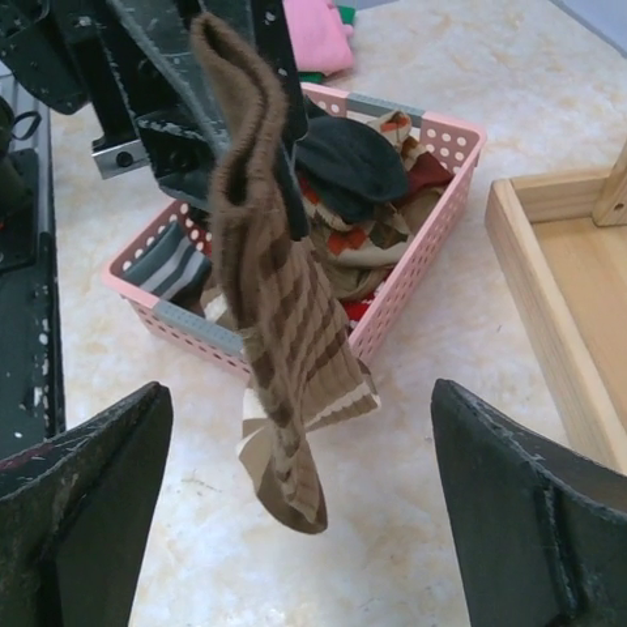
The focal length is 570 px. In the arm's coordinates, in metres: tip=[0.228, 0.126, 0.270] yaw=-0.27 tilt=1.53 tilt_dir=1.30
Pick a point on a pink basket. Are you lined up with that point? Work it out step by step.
Pink basket: at (452, 137)
Spot straight below the gripper: (301, 395)
Offset right in the picture ~ 0.117 m
Offset up in the picture ~ 0.368 m
Picture right, in the arm's axes = (cos(yaw), sin(yaw)) = (cos(-0.27), sin(-0.27)) = (0.964, -0.267)
Picture up, in the arm's axes = (-sin(yaw), cos(yaw)) = (0.267, 0.964)
Move = offset right * picture right + offset up * picture up = 0.117 * (0.964, -0.267) + 0.368 * (0.267, 0.964) = (0.211, 0.324) m
Goal = tip + move = (0.228, 0.126) + (0.211, 0.324) = (0.439, 0.450) m
Distance to move = sqrt(0.211**2 + 0.324**2) = 0.387 m
Lined up (within 0.02 m)? 0.387 >= 0.02, so no
